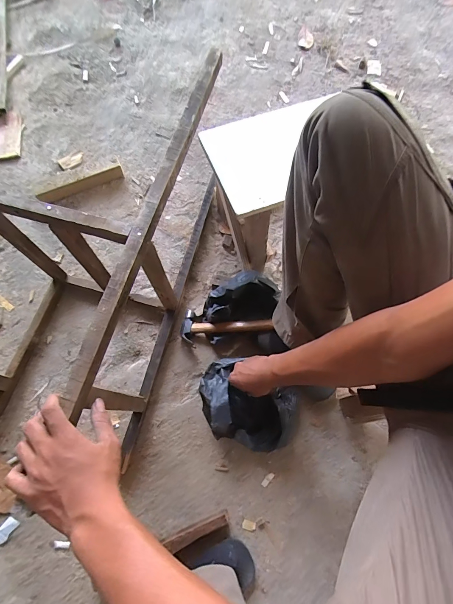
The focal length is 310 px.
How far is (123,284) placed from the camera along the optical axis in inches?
16.73

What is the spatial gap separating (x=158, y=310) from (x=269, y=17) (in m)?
1.167

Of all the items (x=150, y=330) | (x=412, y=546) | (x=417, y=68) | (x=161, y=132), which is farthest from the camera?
(x=417, y=68)

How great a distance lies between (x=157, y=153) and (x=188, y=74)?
34.0cm

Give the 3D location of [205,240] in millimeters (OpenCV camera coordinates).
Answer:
(-56, -168, 852)

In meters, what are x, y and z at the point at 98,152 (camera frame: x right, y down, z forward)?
(-0.380, -0.443, 0.933)

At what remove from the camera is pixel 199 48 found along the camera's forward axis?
1.073m

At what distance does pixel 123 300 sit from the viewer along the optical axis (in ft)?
1.397

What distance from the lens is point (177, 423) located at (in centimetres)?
68.3

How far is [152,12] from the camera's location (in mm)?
1132

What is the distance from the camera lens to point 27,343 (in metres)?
0.694

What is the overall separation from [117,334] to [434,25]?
1.565 meters

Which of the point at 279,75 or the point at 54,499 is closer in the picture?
the point at 54,499

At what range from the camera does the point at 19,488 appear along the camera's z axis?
326 millimetres

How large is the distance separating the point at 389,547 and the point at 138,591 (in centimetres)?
22.6

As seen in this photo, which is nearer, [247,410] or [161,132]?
[247,410]

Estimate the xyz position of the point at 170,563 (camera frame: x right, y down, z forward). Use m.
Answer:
(-0.045, 0.211, 0.254)

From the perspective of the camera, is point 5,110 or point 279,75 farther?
point 279,75

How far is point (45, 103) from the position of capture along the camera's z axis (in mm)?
994

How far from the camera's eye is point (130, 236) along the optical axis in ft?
1.470

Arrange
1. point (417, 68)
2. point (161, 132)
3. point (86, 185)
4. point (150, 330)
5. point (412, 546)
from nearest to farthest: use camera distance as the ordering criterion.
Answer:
point (412, 546), point (150, 330), point (86, 185), point (161, 132), point (417, 68)

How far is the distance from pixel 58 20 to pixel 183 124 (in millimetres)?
1062

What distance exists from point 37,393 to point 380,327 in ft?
2.328
